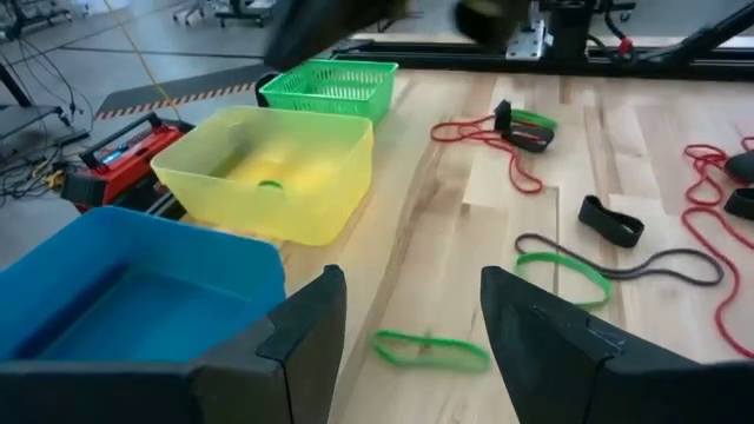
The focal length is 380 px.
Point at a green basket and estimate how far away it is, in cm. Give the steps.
Pixel: (344, 87)
Opposite edges: (278, 76), (391, 95)
Size in pixels = sqrt((391 - 278)**2 + (95 - 76)**2) = 115 px
Physical size ~ 15.4 cm
Depth = focal length * physical size / size in pixels = 380 * 15.4 / 115 = 50.9 cm
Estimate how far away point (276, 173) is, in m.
0.430
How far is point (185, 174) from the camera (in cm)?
33.0
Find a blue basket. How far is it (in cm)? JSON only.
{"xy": [143, 286], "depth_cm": 32.0}
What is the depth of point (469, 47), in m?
0.630
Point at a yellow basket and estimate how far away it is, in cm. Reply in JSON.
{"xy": [265, 172], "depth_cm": 43.4}
